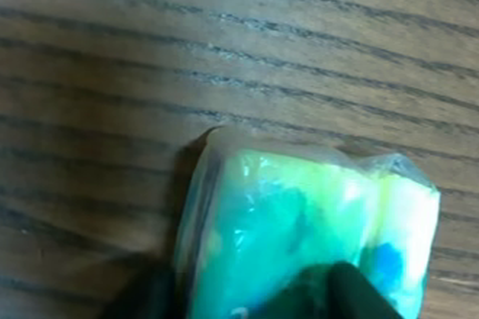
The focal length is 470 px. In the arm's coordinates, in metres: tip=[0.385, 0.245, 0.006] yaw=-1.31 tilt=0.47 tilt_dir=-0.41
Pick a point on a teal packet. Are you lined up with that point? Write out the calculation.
Teal packet: at (298, 208)
Going straight down, the gripper lands at: (262, 286)
Offset right in the image ≈ 0.002 m
Offset up in the image ≈ 0.020 m
Image right, in the arm's axes = (cos(yaw), sin(yaw)) = (cos(-1.31), sin(-1.31)) = (0.258, -0.966)
Image up, in the arm's axes = (-sin(yaw), cos(yaw)) = (0.966, 0.258)
Move = offset right * image right + offset up * image up = 0.002 * (0.258, -0.966) + 0.020 * (0.966, 0.258) = (0.020, 0.003) m
Goal = tip + move = (0.385, 0.245) + (0.020, 0.003) = (0.405, 0.248) m
Distance to move = sqrt(0.020^2 + 0.003^2) = 0.02022 m
Lined up (within 0.02 m)? 0.02022 >= 0.02, so no
